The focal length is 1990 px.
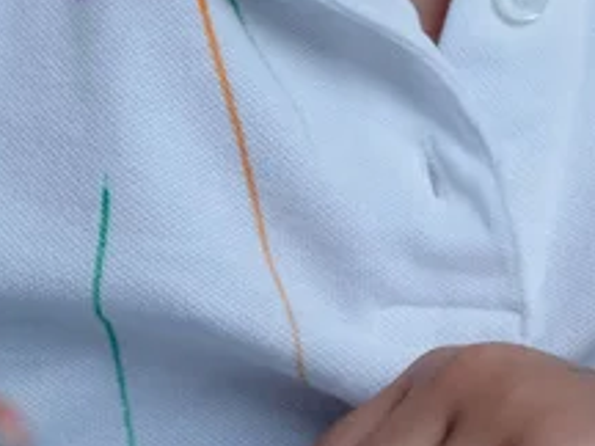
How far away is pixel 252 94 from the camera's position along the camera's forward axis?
19.4 inches

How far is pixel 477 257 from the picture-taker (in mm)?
486

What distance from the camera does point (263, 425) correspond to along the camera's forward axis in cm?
50

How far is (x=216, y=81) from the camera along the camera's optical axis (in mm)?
496

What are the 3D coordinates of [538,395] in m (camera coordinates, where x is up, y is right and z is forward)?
(-0.03, 0.05, 0.40)

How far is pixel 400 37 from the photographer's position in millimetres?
478

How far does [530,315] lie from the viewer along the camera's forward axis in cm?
49

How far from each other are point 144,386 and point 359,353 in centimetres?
6

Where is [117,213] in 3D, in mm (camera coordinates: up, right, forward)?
(2, -44, 489)

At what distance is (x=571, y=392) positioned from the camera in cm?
40

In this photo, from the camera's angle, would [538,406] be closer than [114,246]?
Yes

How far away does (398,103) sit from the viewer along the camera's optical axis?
492 millimetres

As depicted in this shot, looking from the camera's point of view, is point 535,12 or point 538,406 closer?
point 538,406

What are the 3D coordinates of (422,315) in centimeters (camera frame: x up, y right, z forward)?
(-2, 3, 49)

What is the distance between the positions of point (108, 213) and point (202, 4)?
6cm

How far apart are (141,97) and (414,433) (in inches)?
5.4

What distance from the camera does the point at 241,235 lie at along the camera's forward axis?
19.4 inches

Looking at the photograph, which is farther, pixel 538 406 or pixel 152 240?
pixel 152 240

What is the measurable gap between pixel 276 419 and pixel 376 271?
0.15 feet

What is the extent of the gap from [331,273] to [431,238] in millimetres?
27

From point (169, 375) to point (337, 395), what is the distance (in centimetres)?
4
